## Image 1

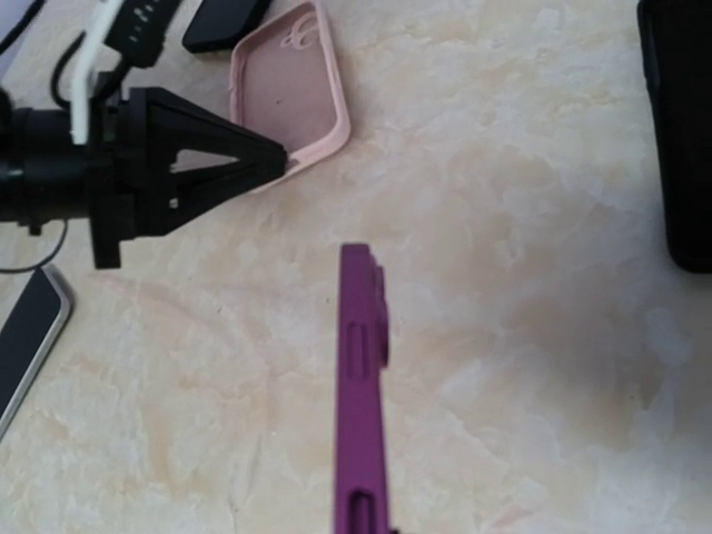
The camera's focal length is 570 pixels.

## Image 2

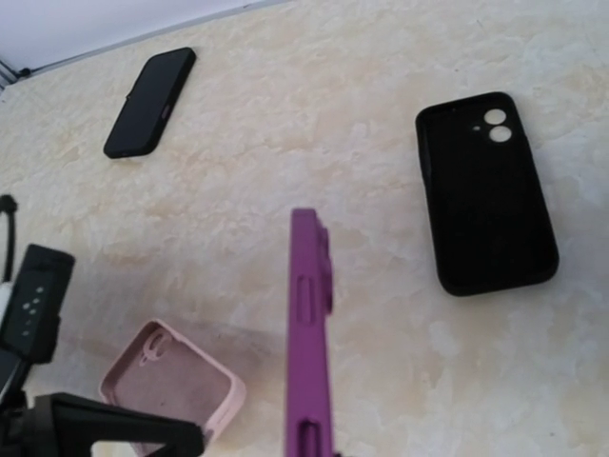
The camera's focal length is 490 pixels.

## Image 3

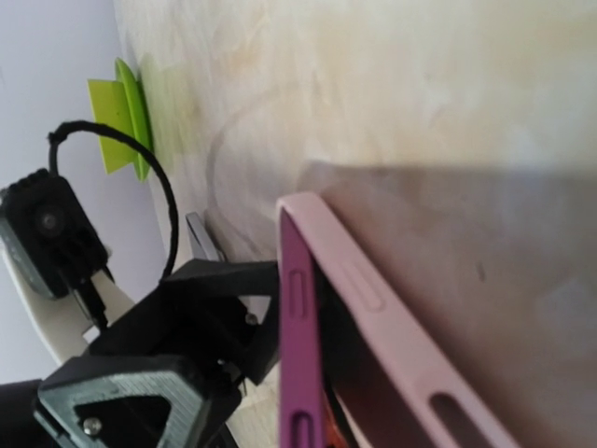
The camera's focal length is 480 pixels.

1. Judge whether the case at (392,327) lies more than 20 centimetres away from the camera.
No
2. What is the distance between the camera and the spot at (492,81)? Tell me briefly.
Depth: 7.4 centimetres.
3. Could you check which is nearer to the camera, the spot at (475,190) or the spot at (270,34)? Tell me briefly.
The spot at (475,190) is nearer.
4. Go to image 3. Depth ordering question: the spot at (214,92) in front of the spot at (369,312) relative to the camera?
No
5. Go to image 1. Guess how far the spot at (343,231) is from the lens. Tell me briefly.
It's roughly 30.6 centimetres from the lens.
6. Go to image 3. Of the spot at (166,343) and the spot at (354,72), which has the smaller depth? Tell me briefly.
That's the spot at (354,72).
